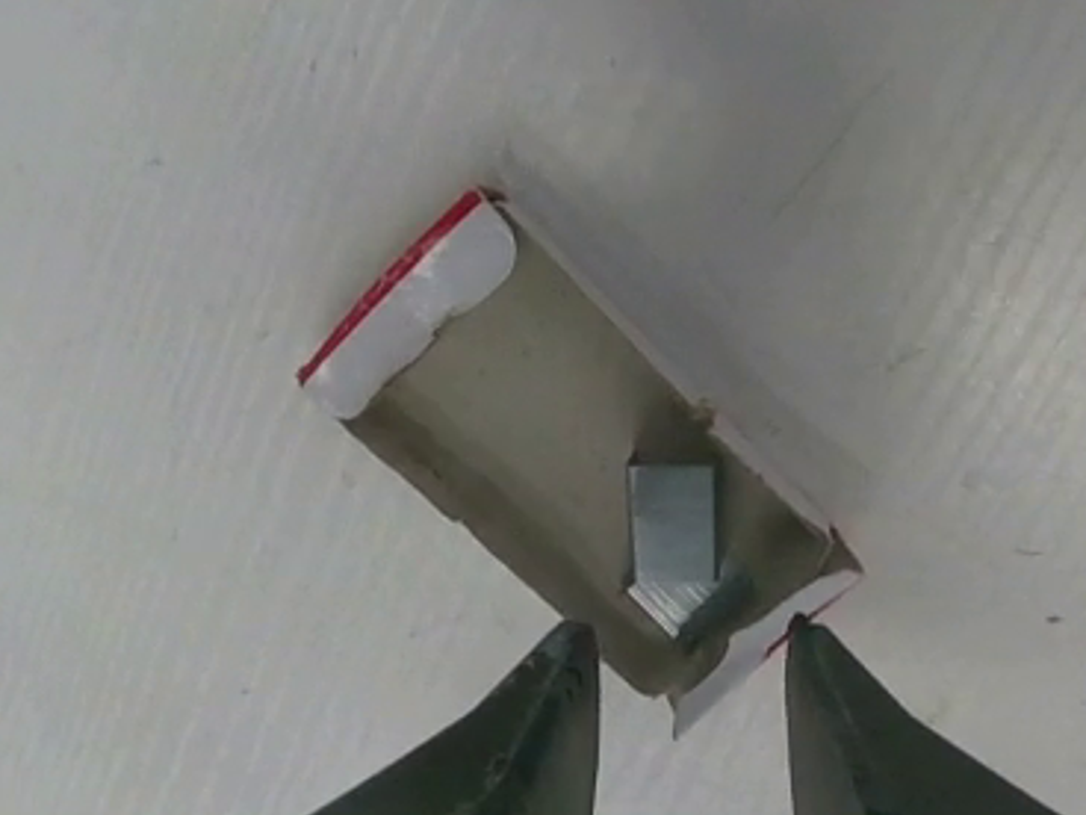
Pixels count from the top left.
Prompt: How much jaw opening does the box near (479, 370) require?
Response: 3.9 centimetres

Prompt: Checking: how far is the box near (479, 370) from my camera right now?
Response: 16.7 centimetres

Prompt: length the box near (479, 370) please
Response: 7.9 centimetres

